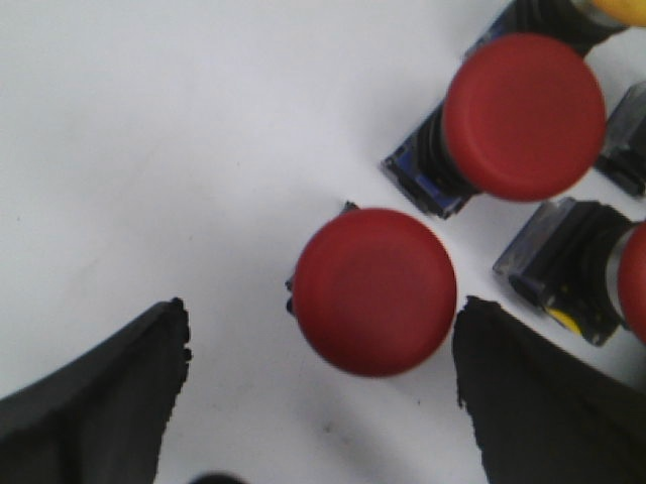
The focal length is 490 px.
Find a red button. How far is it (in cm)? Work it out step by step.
Position in the image: (523, 116)
Edges: (487, 46), (561, 192)
Span in the image = sqrt((561 - 487)^2 + (192 - 46)^2) = 164 px
Actual span ≈ 3.8 cm
Depth = focal length * actual span / span in the image = 490 * 3.8 / 164 = 11.4 cm
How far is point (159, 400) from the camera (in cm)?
10.5
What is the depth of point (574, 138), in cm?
11.7
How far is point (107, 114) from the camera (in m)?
0.18
